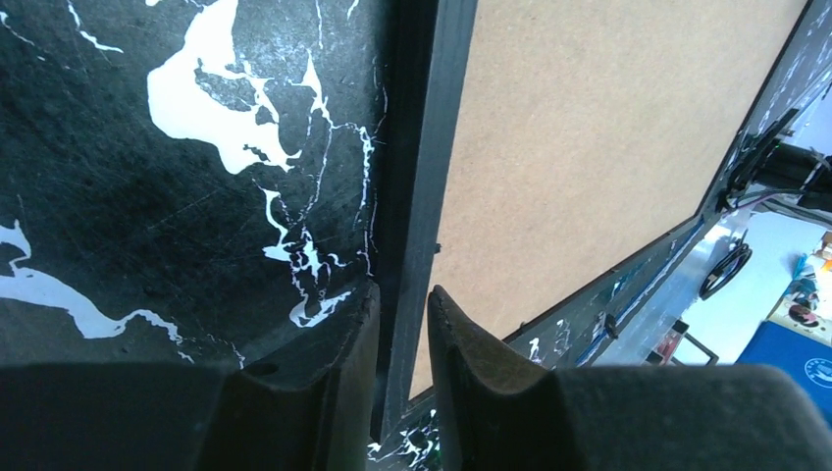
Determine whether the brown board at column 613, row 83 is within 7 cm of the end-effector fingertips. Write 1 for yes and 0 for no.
0
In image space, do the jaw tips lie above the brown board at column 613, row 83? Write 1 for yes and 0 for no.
0
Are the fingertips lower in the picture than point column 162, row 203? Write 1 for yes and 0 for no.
1
